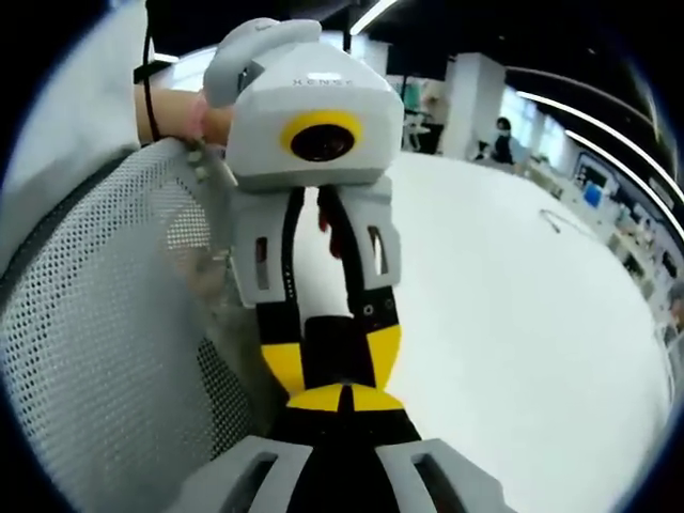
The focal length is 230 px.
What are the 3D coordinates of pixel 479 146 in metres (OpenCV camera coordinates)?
(1.839, -1.731, 2.290)

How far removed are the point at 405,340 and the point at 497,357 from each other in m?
0.09

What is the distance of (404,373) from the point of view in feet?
0.48

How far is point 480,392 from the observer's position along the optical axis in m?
0.13

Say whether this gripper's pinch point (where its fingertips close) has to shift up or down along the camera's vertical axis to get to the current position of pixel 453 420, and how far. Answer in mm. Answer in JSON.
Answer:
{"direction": "down", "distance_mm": 44}

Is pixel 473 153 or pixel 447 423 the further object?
pixel 473 153

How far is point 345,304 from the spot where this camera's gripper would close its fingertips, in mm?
71

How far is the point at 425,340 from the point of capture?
6.55 inches

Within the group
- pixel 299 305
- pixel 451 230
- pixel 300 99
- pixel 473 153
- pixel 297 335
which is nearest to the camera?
pixel 300 99

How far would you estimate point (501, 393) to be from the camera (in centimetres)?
12.8

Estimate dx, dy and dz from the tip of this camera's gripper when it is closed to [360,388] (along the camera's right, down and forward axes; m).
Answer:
(-0.003, -0.001, -0.028)

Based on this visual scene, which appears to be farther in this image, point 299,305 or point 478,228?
point 478,228

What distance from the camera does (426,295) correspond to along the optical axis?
20.1 cm

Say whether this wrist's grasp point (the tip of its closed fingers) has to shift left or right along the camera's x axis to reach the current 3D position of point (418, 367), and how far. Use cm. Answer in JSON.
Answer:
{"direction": "right", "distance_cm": 4.4}

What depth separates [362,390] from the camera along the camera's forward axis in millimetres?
97

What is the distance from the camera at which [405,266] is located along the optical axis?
22.9 cm

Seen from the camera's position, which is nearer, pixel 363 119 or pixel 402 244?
pixel 363 119

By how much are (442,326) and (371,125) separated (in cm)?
16.3

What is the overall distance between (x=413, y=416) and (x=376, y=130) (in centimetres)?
15.9

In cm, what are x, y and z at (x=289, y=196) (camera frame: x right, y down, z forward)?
(-2.8, -4.1, 11.0)

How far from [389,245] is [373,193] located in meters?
0.03

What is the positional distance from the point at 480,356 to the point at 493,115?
13.970 ft

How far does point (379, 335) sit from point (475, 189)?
0.52m

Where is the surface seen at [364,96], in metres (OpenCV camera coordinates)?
(0.008, -0.062, 0.061)

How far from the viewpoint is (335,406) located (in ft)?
0.26

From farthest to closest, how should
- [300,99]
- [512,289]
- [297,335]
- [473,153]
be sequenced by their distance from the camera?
[473,153] → [512,289] → [297,335] → [300,99]

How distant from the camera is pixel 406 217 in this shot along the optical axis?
0.31m
